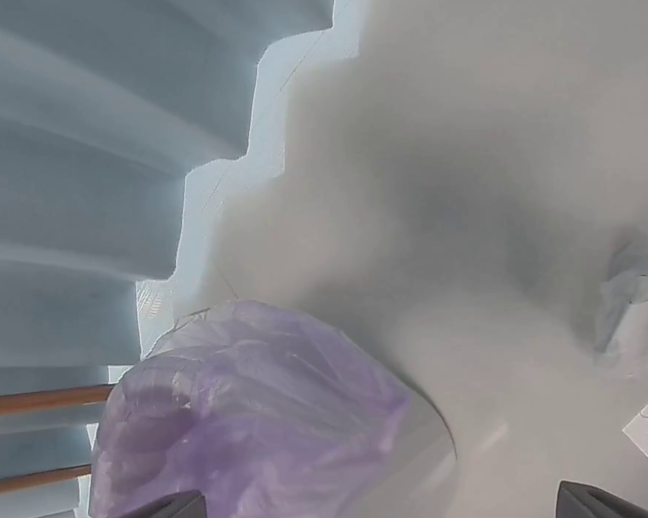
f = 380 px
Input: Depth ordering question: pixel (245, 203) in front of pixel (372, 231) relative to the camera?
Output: no
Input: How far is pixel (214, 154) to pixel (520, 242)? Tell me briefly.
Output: Around 39.3 cm.
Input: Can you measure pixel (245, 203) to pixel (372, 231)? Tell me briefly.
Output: Just about 21.3 cm.
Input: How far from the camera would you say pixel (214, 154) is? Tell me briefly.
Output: 50.6 cm, roughly.
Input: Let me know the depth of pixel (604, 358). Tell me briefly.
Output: Estimated at 20.2 cm.
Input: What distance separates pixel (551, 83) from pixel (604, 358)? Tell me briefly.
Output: Close to 25.9 cm.
